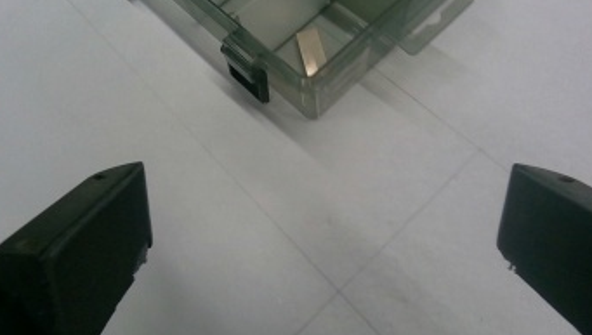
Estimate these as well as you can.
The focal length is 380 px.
Operator: Give me the depth of the small pale strip @ (309, 49). Answer in centimetres.
Robot: 20.0 cm
Operator: From where this photo was taken, how far away is the surface at (379, 106) in centimetres?
Robot: 18.9 cm
Operator: Could you estimate how far the surface at (519, 80) is from the camera in centimetres?
Robot: 18.7 cm
